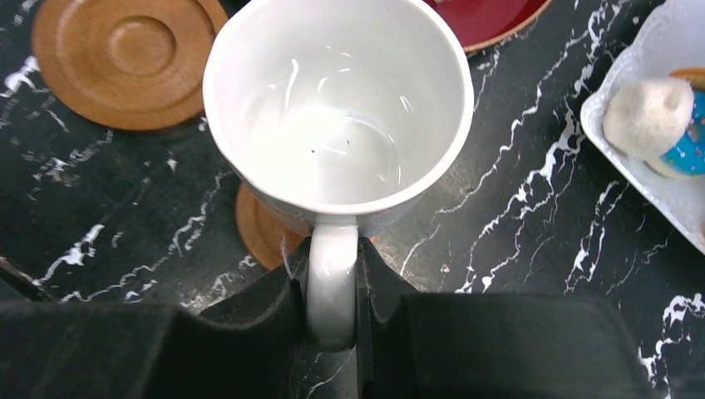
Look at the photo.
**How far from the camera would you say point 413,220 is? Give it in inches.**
9.6 inches

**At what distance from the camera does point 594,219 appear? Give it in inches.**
10.8 inches

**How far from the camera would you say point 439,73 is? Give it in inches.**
5.3 inches

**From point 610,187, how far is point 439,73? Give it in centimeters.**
22.7 centimeters

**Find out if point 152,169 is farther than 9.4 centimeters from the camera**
Yes

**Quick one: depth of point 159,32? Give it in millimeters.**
223 millimeters

